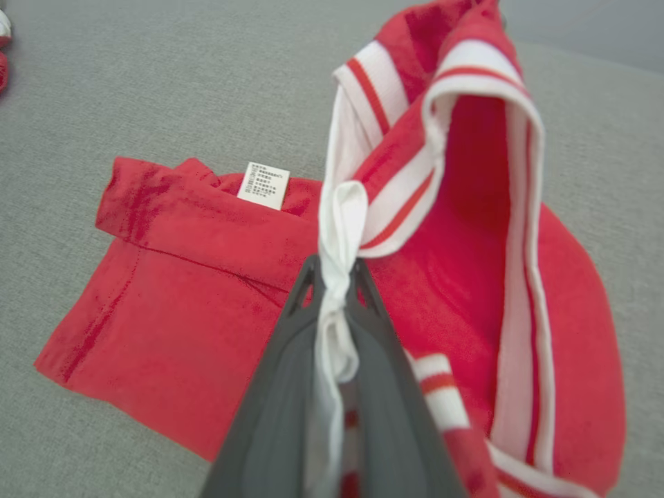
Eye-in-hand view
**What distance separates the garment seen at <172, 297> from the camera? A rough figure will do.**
Somewhere near 185 millimetres.

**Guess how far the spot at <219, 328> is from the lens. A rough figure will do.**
Depth: 177 millimetres.

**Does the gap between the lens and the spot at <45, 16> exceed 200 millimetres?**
yes

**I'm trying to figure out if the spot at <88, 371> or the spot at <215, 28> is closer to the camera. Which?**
Pretty sure it's the spot at <88, 371>.

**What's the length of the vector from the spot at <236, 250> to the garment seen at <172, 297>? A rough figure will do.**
That's roughly 43 millimetres.

